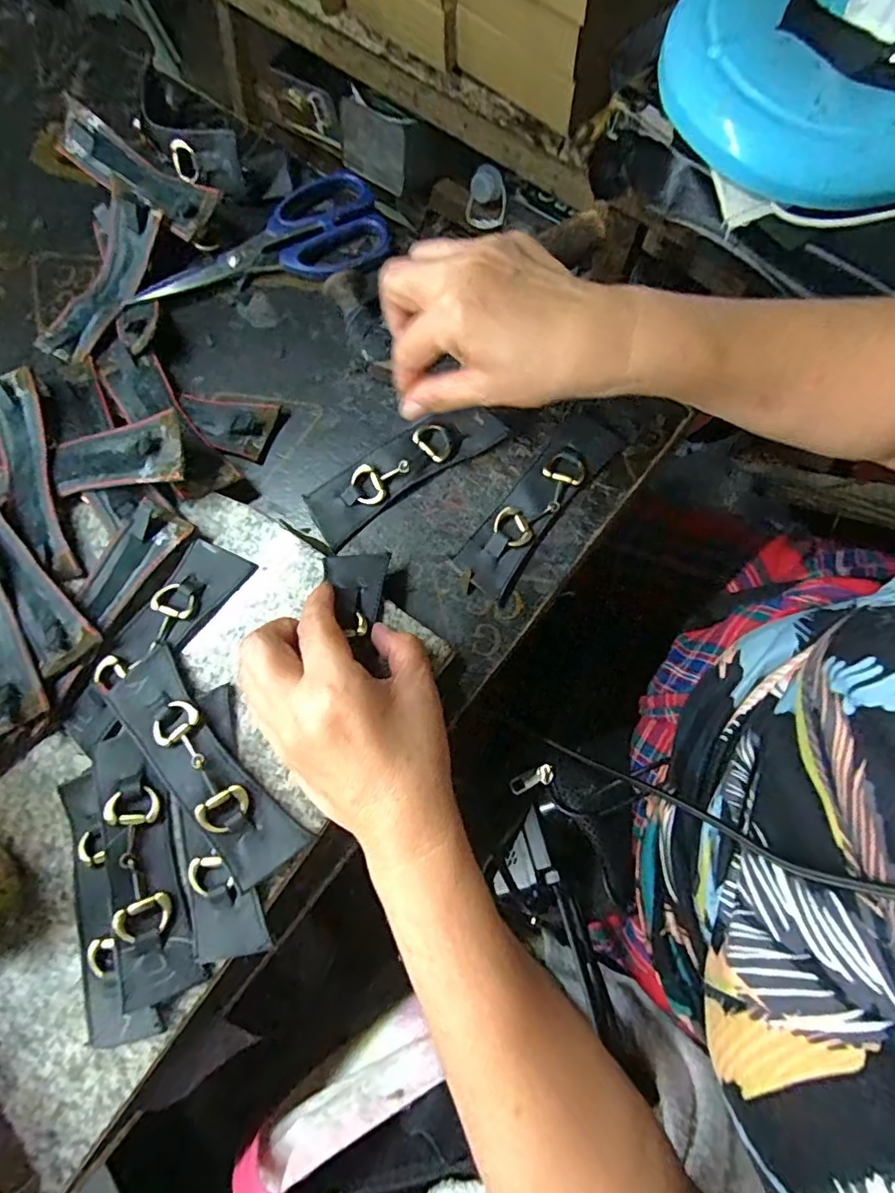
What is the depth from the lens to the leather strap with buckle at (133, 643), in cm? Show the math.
Edges: (230, 552), (69, 735)
True size parallel to the image plane ≈ 13.8 cm
Size in the image = √((230 - 69)² + (735 - 552)²) = 244 px
Focal length ≈ 560 px
Depth = focal length · true size / size in the image = 560 · 13.8 / 244 = 31.7 cm
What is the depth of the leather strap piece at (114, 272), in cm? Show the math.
Edges: (143, 205), (64, 362)
True size parallel to the image plane ≈ 12.2 cm
Size in the image = √((143 - 64)² + (362 - 205)²) = 176 px
Depth = focal length · true size / size in the image = 560 · 12.2 / 176 = 38.8 cm
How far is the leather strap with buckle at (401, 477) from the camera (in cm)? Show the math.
Edges: (316, 527), (488, 412)
True size parallel to the image plane ≈ 13.1 cm
Size in the image = √((488 - 316)² + (527 - 412)²) = 207 px
Depth = focal length · true size / size in the image = 560 · 13.1 / 207 = 35.4 cm
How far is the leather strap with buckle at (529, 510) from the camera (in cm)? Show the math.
Edges: (597, 419), (466, 594)
True size parallel to the image plane ≈ 13.5 cm
Size in the image = √((597 - 466)² + (594 - 419)²) = 219 px
Depth = focal length · true size / size in the image = 560 · 13.5 / 219 = 34.5 cm
